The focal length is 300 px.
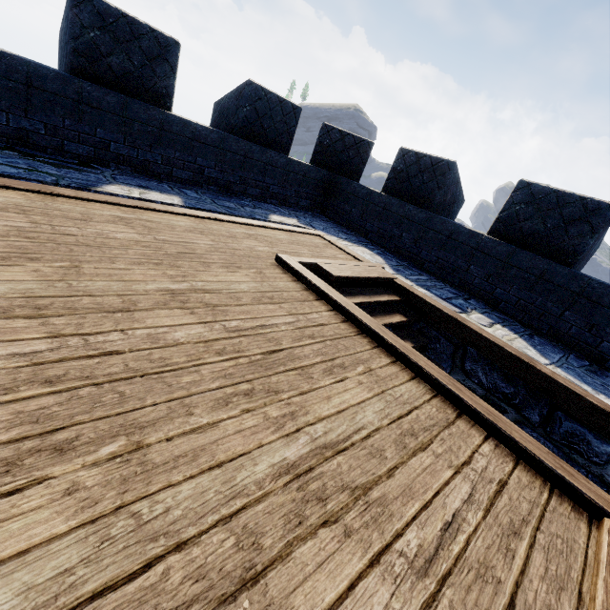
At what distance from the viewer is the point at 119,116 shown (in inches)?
176

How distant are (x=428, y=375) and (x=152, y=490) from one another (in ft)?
6.16

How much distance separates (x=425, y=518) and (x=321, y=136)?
797 centimetres

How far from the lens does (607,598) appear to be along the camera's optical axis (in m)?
1.19

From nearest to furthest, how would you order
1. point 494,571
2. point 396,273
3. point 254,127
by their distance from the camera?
point 494,571 → point 396,273 → point 254,127

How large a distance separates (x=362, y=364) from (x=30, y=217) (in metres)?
2.84

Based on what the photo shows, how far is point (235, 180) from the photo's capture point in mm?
6082

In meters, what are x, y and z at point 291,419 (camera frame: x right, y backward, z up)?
(-0.07, -1.52, -0.57)

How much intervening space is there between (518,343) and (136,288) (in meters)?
4.36

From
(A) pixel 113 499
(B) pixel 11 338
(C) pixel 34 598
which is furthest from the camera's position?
(B) pixel 11 338

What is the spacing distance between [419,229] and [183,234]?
4551mm

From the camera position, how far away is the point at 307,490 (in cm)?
122

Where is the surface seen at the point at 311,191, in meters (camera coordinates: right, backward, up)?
(0.15, -7.38, 2.75)

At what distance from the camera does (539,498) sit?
1.62m

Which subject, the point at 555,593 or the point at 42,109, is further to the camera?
the point at 42,109

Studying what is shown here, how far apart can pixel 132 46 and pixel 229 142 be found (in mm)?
1797

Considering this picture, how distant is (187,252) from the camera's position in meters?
2.92

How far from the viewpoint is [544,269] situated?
462cm

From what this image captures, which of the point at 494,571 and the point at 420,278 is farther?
the point at 420,278

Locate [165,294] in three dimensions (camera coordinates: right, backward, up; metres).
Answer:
(-0.97, -2.13, 0.08)

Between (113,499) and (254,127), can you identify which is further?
(254,127)

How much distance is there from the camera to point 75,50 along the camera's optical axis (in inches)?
160

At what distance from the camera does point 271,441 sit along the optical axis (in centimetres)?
138
